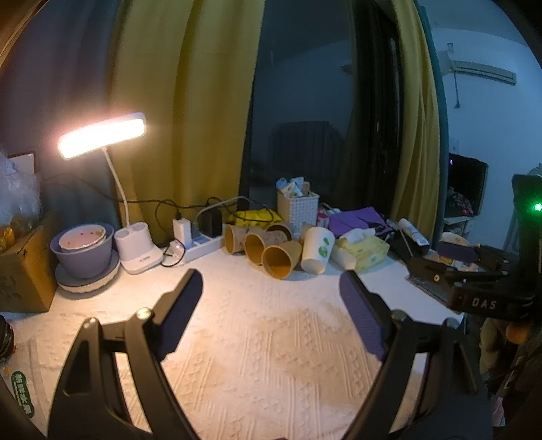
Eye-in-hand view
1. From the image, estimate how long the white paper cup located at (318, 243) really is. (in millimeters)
Roughly 102 millimeters.
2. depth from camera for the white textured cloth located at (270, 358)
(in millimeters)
That's 239 millimeters.
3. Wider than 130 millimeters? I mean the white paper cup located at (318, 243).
no
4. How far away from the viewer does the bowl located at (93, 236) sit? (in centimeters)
Depth: 34.2 centimeters.
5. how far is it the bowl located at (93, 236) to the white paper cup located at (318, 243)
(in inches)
Just about 20.0 inches.
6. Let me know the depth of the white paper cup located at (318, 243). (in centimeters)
Estimated at 42.4 centimeters.
